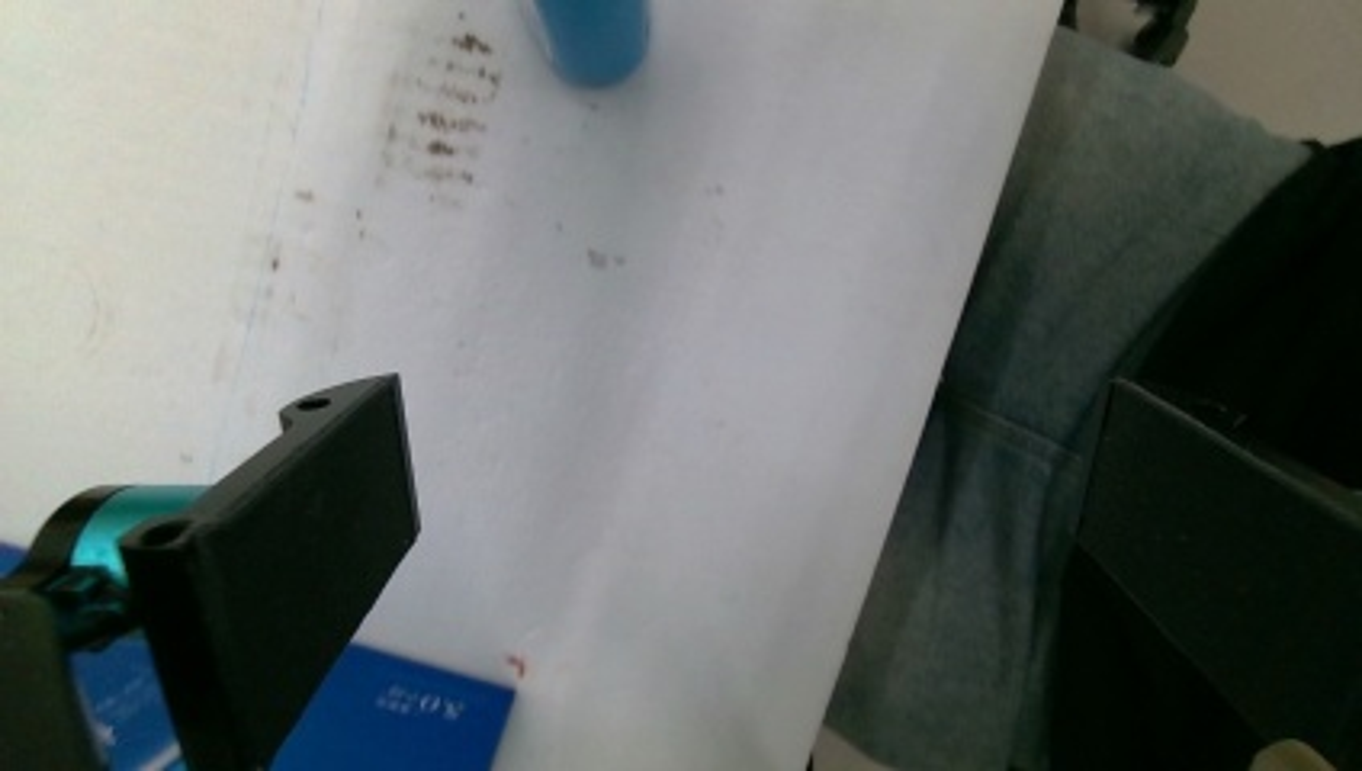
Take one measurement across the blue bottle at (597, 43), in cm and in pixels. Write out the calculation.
True span ≈ 4.0 cm
Edge pixels: (544, 43), (647, 43)
Span in the image = 647 - 544 = 103 px
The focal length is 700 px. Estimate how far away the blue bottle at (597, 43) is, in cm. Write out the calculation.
Depth = focal length * true span / span in the image = 700 * 4.0 / 103 = 27.2 cm
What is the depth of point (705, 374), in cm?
31.0
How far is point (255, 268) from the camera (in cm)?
29.5
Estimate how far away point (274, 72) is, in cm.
28.8
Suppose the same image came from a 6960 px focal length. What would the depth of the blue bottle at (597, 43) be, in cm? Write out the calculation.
Depth = focal length * true span / span in the image = 6960 * 4.0 / 103 = 270.3 cm
